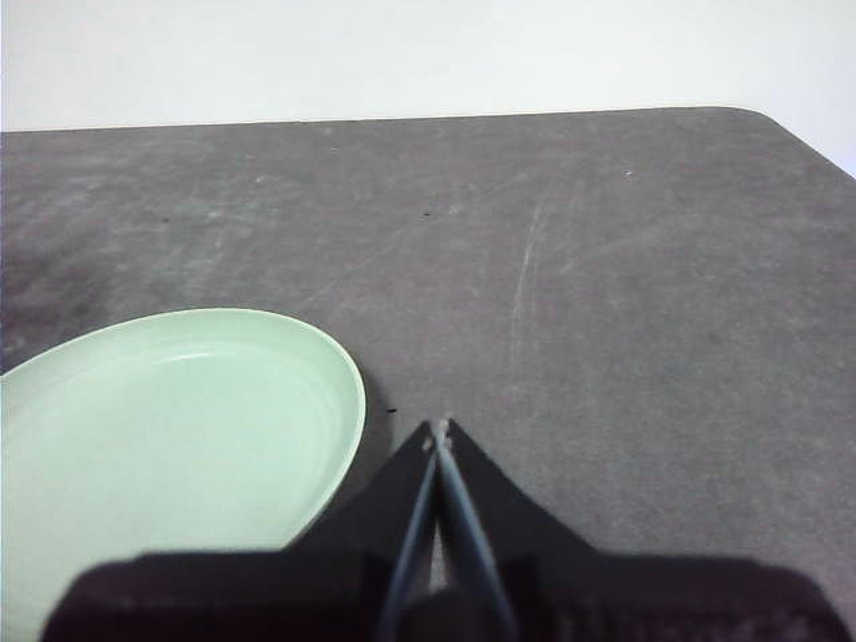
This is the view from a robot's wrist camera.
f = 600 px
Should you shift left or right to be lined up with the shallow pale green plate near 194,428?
left

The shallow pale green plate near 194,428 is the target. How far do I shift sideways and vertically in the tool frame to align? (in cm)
left: 12 and down: 9

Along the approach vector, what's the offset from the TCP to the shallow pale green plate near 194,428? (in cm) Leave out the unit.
15

